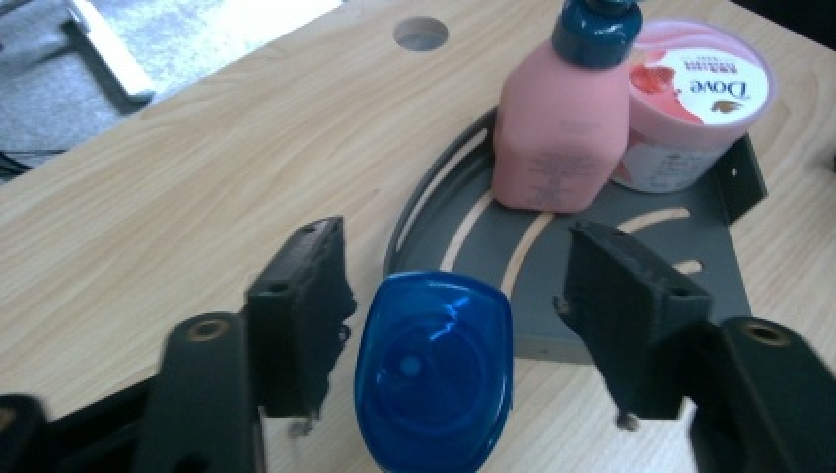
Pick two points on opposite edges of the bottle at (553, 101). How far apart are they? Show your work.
Actual size: about 6.7 cm
Opposite edges: (502, 96), (627, 110)
Size in pixels = sqrt((627 - 502)^2 + (110 - 96)^2) = 126 px
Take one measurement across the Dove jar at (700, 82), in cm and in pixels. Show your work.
Actual size: about 10.5 cm
Opposite edges: (685, 187), (709, 26)
Size in pixels = sqrt((709 - 685)^2 + (187 - 26)^2) = 163 px
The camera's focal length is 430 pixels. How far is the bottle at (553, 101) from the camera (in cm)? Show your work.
Distance from the camera = focal length * actual size / size in pixels = 430 * 6.7 / 126 = 22.9 cm
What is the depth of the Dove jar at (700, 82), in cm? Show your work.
Distance from the camera = focal length * actual size / size in pixels = 430 * 10.5 / 163 = 27.7 cm
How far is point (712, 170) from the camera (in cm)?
30.7
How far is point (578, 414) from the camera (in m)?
0.23
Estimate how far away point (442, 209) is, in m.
0.30
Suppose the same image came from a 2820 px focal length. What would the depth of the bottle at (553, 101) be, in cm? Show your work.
Distance from the camera = focal length * actual size / size in pixels = 2820 * 6.7 / 126 = 150.0 cm
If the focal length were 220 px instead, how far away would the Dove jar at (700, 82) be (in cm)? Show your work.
Distance from the camera = focal length * actual size / size in pixels = 220 * 10.5 / 163 = 14.2 cm
